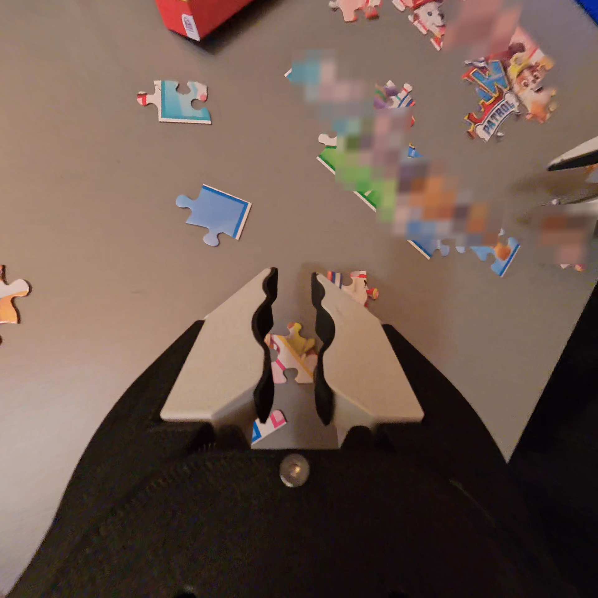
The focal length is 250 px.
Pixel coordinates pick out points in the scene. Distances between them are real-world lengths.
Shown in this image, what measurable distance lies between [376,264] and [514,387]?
0.165m

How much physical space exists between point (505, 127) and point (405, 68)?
121mm

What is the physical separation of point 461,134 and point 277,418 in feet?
1.014

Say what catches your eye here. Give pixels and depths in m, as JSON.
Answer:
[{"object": "grey table", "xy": [97, 194], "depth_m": 0.172}]

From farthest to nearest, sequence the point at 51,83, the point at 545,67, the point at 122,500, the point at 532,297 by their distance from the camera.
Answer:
the point at 545,67, the point at 532,297, the point at 51,83, the point at 122,500

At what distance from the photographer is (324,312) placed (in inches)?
4.09

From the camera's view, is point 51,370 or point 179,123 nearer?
point 51,370

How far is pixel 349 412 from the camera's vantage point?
0.068 m

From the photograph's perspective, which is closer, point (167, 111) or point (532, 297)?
point (167, 111)

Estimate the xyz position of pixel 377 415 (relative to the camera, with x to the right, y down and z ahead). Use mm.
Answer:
(20, 30, 64)

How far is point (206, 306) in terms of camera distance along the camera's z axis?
0.584ft

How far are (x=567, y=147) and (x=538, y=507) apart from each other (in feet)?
1.168

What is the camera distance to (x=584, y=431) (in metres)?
0.208

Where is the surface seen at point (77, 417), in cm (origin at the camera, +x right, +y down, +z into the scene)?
(-13.6, 7.3, 15.4)

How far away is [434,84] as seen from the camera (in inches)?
9.72

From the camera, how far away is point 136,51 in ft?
0.624

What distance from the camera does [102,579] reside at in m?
0.038

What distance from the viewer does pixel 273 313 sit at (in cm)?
18.8
